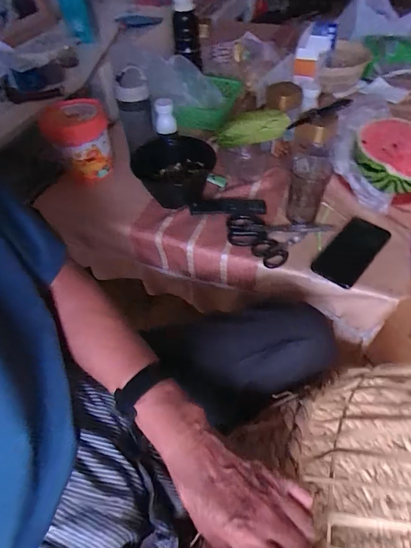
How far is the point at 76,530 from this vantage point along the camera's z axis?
0.340 metres

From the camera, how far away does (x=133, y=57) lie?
0.986m

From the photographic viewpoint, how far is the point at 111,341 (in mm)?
399

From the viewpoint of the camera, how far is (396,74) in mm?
993

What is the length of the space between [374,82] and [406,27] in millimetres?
223

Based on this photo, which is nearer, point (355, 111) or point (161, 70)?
point (355, 111)

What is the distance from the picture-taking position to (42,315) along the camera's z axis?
369 millimetres

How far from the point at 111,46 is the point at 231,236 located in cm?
72.8

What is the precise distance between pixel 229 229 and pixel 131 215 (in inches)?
7.85

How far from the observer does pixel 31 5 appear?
3.632 feet

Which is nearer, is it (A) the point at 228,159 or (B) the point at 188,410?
(B) the point at 188,410

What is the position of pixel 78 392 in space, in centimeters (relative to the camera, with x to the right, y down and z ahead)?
(-14.6, 13.6, 42.0)

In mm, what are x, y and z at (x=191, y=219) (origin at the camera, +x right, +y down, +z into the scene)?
(-27, -105, 706)

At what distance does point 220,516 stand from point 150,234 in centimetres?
48.6

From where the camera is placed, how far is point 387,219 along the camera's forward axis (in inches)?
26.90

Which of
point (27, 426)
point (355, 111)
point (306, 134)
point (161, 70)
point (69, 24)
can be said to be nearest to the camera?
point (27, 426)

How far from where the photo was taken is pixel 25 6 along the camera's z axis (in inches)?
43.78

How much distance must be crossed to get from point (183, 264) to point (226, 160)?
24.8cm

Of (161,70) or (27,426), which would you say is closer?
(27,426)

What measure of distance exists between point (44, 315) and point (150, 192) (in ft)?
1.507

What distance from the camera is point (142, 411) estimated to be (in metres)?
0.370

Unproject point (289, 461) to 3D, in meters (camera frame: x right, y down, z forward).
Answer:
(0.089, 0.200, 0.393)

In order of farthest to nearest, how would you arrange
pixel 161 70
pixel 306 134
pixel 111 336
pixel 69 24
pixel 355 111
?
pixel 69 24 > pixel 161 70 > pixel 355 111 > pixel 306 134 > pixel 111 336
